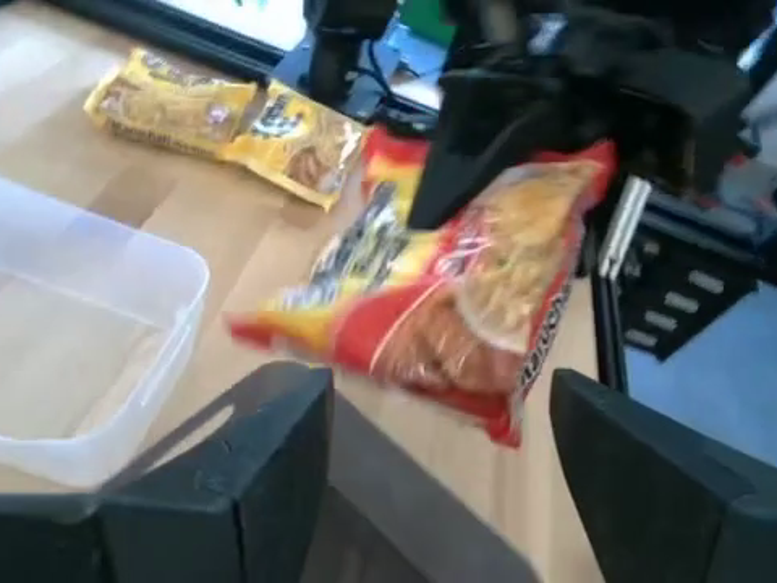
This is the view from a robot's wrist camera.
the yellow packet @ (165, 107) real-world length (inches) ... 5.2
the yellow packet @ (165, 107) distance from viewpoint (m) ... 0.490
